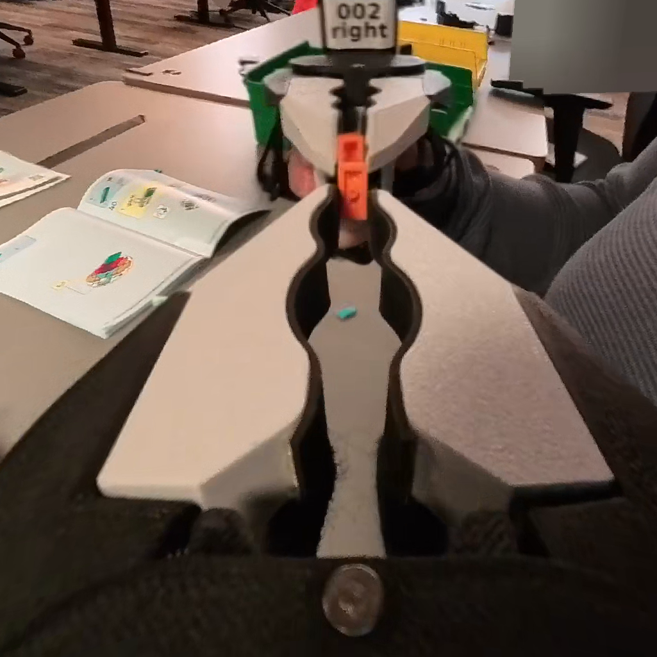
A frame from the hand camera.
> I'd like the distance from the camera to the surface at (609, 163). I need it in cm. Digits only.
131
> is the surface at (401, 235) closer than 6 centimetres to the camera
no
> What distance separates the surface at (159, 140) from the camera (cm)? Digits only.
71
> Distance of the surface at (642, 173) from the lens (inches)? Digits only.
13
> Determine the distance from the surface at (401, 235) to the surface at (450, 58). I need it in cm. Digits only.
97
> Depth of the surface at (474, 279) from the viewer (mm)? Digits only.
98
